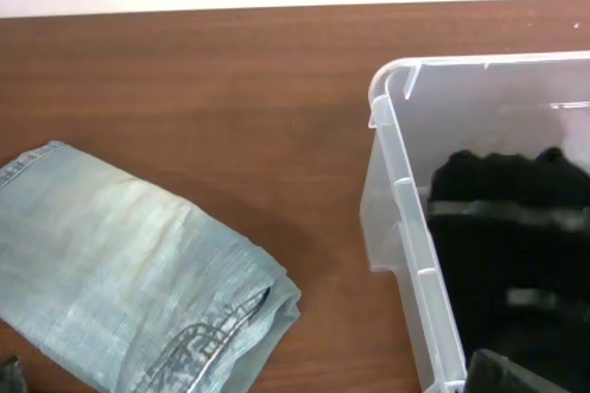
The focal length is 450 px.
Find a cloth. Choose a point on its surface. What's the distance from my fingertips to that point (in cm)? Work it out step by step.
Where the fingertips would meet: pixel (245, 377), depth ≈ 9.5 cm
Cloth: pixel (144, 294), depth ≈ 30.9 cm
Forward = object depth - fingertip depth = 30.9 - 9.5 = 21.4 cm
Right of the fingertips ≈ -7.1 cm
Down from the fingertips ≈ 1.9 cm
Straight-line distance = √(forward² + right² + down²) = √(21.4² + (-7.1)² + 1.9²) = 22.6 cm
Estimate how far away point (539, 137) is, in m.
0.334
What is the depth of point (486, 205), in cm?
32.2
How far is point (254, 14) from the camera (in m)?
0.513
